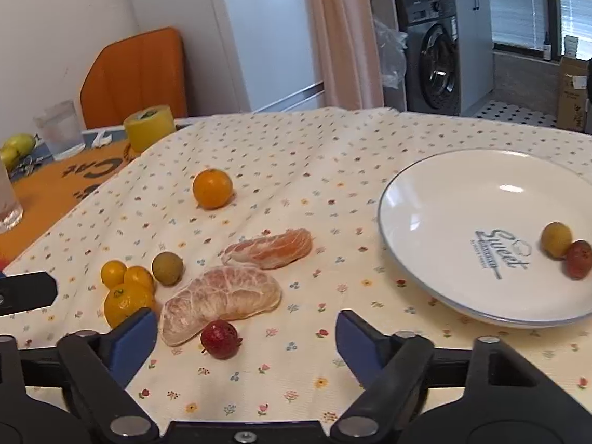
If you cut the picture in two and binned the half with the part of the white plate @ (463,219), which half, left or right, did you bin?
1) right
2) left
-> 1
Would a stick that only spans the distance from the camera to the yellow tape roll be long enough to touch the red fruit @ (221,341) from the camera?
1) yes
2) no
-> 1
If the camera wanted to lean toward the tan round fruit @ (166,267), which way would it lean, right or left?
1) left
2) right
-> 1
